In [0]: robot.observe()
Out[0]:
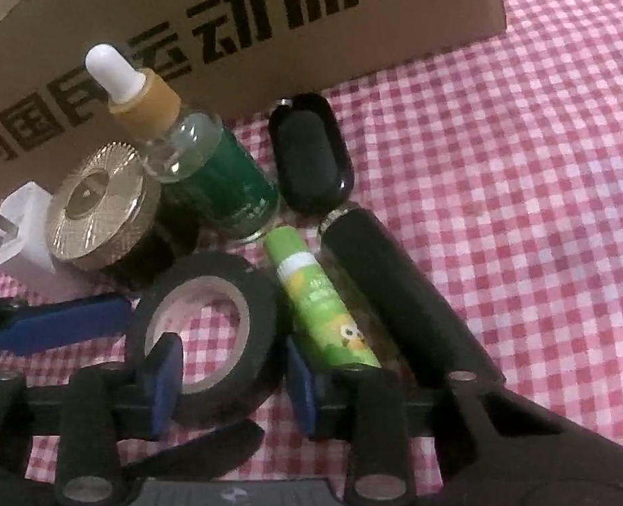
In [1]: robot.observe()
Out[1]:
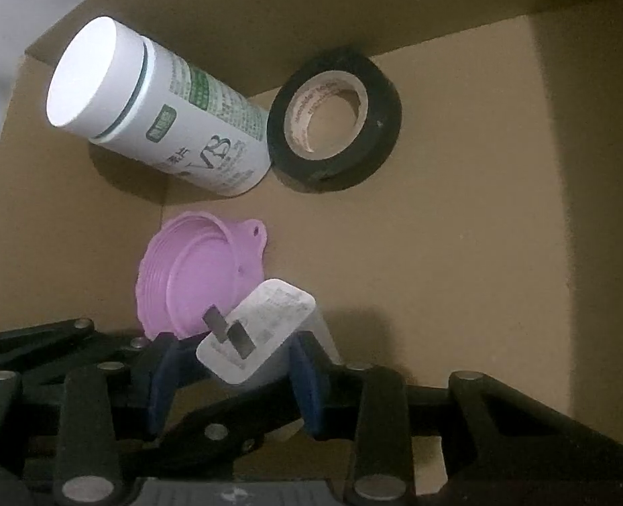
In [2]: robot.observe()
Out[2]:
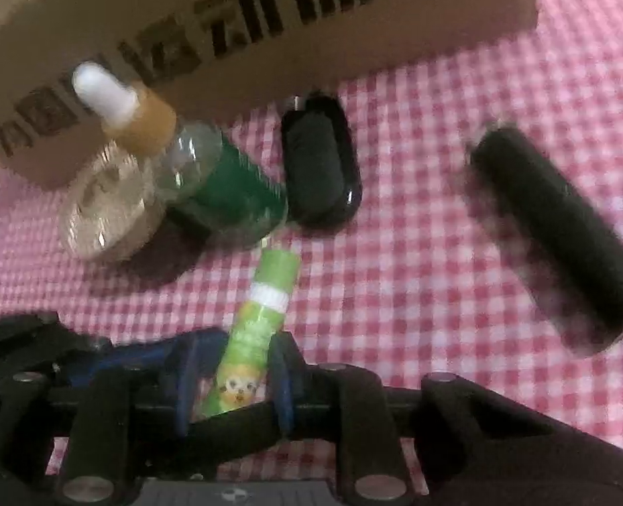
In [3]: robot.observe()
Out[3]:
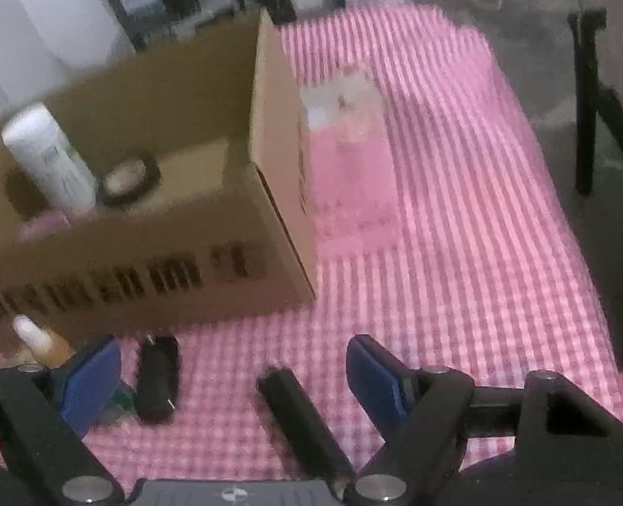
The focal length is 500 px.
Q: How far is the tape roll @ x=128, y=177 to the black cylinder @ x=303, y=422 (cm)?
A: 30.9 cm
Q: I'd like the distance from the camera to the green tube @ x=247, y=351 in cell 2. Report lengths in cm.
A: 16.3 cm
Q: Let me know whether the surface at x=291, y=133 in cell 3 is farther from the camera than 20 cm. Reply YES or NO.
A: YES
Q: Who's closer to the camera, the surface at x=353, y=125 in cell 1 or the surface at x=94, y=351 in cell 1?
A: The surface at x=94, y=351 in cell 1
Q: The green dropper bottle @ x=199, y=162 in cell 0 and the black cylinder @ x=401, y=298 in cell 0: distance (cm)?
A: 8.0 cm
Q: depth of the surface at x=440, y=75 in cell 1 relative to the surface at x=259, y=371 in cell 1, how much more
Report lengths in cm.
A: 7.4 cm
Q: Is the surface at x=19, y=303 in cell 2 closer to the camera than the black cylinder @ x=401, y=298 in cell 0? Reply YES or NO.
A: NO
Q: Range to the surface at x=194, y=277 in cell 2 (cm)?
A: 21.2 cm
